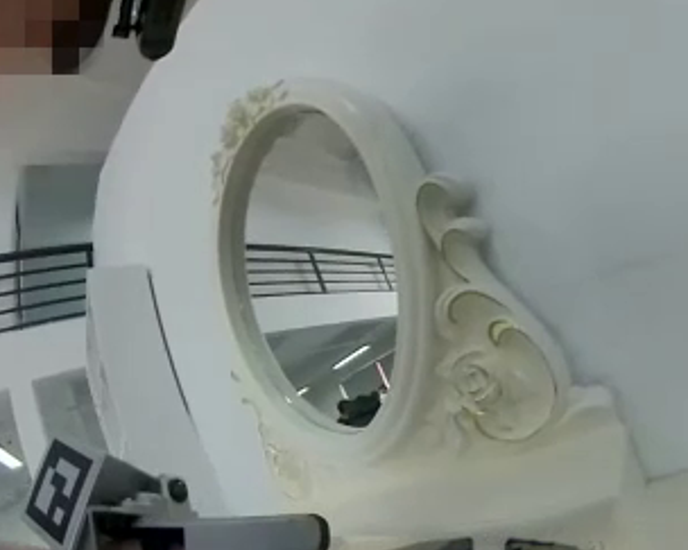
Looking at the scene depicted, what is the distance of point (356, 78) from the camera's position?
0.538 meters

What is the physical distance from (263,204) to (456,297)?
0.508 meters

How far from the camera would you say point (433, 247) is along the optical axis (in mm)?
383

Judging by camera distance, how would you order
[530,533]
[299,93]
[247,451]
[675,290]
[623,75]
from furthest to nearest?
[247,451]
[299,93]
[623,75]
[675,290]
[530,533]

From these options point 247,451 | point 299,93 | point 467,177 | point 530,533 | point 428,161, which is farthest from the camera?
point 247,451

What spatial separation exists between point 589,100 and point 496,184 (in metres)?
0.135

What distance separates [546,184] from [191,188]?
3.349 ft

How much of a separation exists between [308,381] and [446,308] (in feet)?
1.240

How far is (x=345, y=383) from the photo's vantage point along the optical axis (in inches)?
22.32

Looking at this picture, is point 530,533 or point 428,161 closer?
point 530,533

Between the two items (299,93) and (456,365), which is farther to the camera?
(299,93)

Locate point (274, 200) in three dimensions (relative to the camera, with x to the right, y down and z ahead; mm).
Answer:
(-134, -143, 717)

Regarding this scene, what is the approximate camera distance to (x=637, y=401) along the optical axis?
0.235m

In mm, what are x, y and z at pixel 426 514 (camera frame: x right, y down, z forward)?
(69, 244, 289)

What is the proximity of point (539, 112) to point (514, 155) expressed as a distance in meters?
0.055

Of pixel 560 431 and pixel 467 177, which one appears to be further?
pixel 467 177

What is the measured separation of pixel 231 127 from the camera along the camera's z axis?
71.3 cm

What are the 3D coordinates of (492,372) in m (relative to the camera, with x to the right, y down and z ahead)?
(0.146, 0.096, 0.314)

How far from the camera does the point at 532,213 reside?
0.333 meters

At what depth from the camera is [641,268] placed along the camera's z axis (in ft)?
0.805

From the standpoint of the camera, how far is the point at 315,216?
2.022ft

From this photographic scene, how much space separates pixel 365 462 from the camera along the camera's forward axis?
0.477 m

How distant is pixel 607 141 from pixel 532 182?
8.9 centimetres
